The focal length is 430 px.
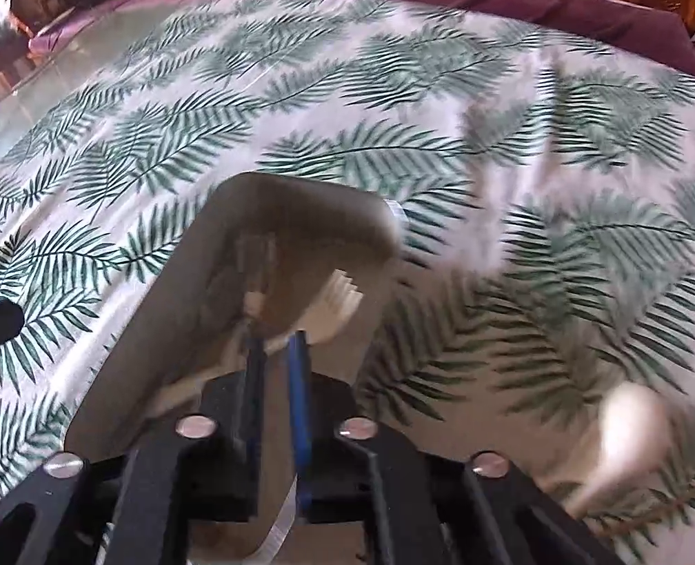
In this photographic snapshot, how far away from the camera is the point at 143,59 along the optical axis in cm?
49.9

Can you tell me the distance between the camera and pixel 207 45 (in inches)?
19.19

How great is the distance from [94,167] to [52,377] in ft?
0.763

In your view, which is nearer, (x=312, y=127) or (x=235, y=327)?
(x=235, y=327)

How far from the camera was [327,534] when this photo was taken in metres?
0.191

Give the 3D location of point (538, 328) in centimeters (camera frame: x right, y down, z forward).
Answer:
(11.8, 3.0, 24.1)

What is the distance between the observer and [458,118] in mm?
346

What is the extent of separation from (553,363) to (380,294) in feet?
0.378

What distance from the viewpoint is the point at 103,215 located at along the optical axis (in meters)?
0.327

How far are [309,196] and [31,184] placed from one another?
0.349 m

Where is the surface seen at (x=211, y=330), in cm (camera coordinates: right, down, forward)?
(-8.5, 3.1, 25.7)

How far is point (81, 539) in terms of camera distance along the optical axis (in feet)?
0.174

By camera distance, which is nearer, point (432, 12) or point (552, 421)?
point (552, 421)

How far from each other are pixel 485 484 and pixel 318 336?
0.182 meters

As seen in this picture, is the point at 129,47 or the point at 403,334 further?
the point at 129,47

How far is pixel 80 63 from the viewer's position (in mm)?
541

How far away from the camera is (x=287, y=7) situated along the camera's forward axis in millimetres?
526
